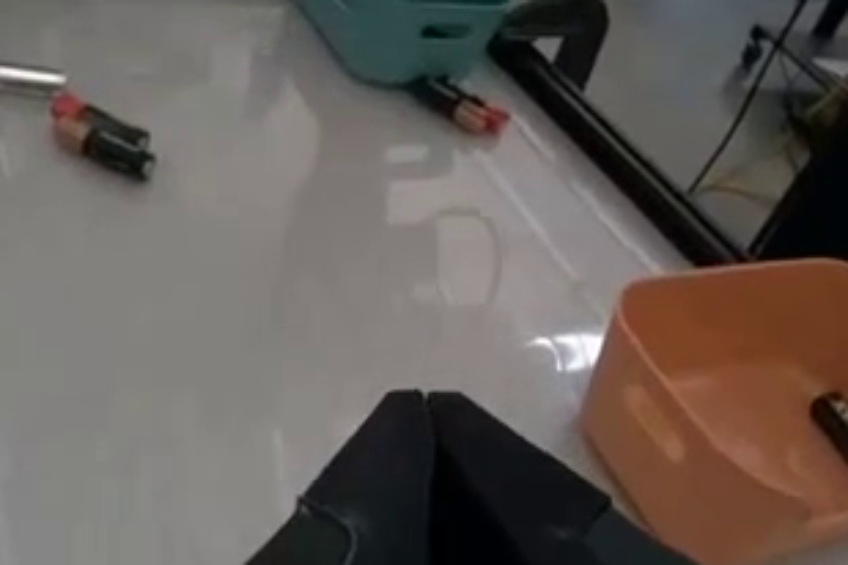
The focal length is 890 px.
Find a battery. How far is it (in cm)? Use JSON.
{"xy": [91, 143], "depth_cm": 40.7}
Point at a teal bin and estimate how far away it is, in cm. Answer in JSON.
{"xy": [410, 34], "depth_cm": 51.2}
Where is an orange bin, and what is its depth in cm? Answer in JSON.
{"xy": [745, 338], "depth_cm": 38.6}
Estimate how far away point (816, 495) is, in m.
0.35
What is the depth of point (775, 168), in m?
2.39
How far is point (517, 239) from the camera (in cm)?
44.7
